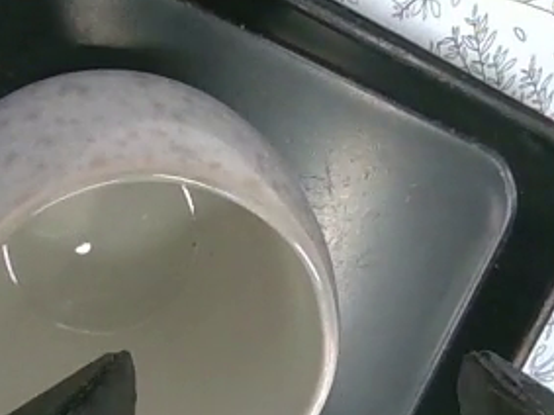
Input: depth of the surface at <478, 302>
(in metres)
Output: Roughly 0.270 metres.
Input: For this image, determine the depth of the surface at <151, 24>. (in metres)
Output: Around 0.213 metres.
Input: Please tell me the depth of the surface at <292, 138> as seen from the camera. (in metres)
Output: It's about 0.234 metres away.
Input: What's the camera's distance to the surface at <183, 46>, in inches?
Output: Estimated at 8.5 inches.
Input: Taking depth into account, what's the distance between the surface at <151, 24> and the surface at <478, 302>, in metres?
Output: They're about 0.146 metres apart.
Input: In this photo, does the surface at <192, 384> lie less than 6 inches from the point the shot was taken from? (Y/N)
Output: N.
